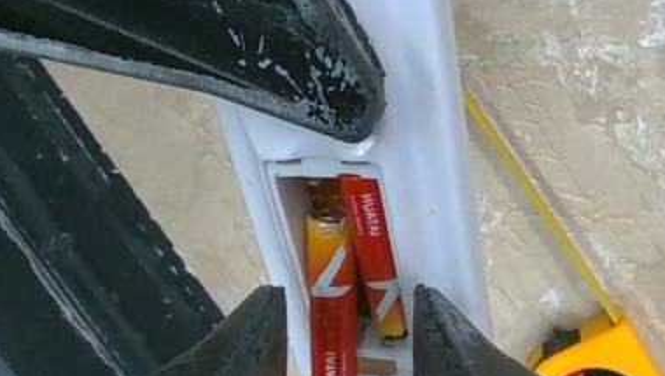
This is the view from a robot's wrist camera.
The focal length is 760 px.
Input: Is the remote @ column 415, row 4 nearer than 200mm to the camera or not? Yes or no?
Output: yes
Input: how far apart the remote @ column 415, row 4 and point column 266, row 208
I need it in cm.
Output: 5.5cm
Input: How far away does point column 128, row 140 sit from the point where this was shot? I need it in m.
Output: 0.321m
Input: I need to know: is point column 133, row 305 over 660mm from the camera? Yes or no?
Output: no
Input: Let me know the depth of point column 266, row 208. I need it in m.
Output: 0.157m
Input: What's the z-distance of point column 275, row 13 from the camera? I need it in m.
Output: 0.119m
